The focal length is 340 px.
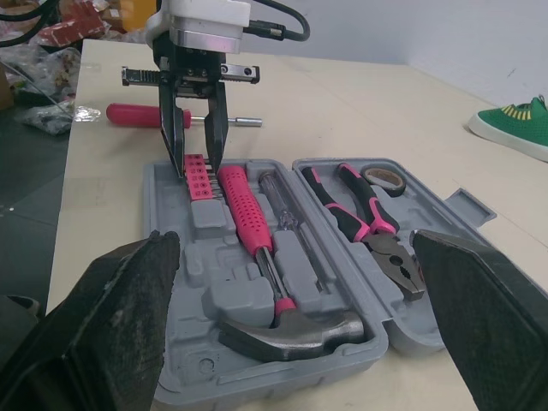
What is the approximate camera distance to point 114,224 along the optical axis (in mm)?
235

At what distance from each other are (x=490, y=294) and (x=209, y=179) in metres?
0.23

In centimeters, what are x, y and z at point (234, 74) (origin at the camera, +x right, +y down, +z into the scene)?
(-3.5, -11.3, 28.2)

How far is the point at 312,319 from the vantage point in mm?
188

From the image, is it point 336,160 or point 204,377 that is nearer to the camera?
point 204,377

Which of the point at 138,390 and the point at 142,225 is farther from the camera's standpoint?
the point at 142,225

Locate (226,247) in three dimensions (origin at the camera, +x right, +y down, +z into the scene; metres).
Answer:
(-0.032, 0.026, 0.223)

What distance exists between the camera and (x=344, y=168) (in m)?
0.31

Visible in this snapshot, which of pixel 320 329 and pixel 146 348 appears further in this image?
pixel 320 329

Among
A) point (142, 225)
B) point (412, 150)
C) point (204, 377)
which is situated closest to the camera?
point (204, 377)

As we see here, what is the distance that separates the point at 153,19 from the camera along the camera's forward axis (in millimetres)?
246

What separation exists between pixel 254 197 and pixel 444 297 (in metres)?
0.19

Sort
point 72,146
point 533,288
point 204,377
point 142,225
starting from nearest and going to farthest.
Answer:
point 533,288 < point 204,377 < point 142,225 < point 72,146

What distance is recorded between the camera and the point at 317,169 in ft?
1.04

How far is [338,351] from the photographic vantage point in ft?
0.54

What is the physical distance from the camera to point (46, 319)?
5.6 centimetres

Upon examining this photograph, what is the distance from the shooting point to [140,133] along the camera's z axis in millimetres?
356

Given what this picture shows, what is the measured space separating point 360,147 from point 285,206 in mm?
194

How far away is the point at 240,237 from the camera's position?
0.766ft

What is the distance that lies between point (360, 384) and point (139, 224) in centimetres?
17.4

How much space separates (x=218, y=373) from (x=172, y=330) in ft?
0.11

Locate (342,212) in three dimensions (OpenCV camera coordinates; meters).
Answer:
(0.051, 0.003, 0.256)

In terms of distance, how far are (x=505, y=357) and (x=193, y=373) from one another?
0.441 ft
